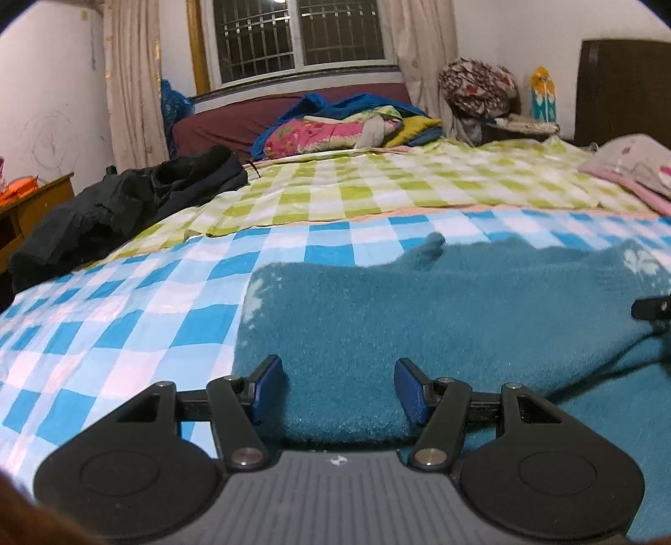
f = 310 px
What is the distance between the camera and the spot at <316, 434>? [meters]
about 0.127 m
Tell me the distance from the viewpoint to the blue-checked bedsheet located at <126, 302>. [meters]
about 0.307 m
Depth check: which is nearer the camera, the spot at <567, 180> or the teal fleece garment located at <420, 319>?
the teal fleece garment located at <420, 319>
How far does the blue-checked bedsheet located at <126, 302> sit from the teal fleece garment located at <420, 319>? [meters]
about 0.322 m
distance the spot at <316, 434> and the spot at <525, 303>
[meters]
about 0.160 m
